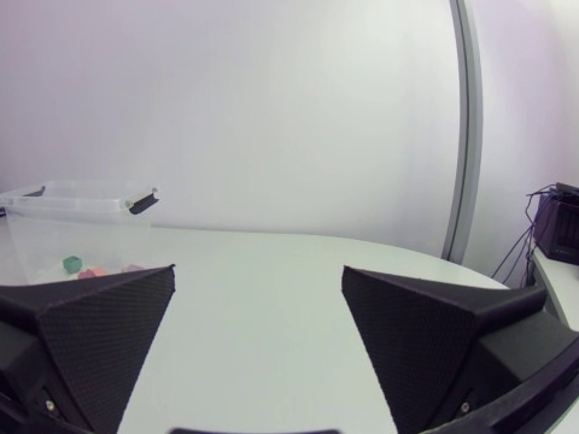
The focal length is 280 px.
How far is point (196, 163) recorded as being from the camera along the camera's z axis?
73.5 centimetres

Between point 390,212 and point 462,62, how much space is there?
51.8 centimetres

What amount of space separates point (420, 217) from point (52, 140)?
1.291 m

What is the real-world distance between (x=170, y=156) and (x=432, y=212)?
0.870 m

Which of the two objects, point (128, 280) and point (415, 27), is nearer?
point (128, 280)

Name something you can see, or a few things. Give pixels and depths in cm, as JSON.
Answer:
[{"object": "container", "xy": [45, 206], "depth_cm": 27.8}]

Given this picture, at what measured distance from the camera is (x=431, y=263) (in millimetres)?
632

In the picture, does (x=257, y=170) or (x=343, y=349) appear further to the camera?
(x=257, y=170)

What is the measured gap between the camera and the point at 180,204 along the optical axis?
76.3 cm

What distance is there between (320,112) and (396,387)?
2.485ft

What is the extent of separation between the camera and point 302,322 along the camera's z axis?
393mm

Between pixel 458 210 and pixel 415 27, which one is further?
pixel 415 27

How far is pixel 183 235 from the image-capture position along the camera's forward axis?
0.716 m

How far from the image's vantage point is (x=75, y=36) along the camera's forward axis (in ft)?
1.809

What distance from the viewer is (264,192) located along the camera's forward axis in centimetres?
78.3

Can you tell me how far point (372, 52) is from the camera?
70.2 cm

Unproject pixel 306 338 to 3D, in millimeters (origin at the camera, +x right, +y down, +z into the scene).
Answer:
(27, 170, 358)

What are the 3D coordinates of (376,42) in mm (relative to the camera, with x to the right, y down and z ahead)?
(285, -529, 694)
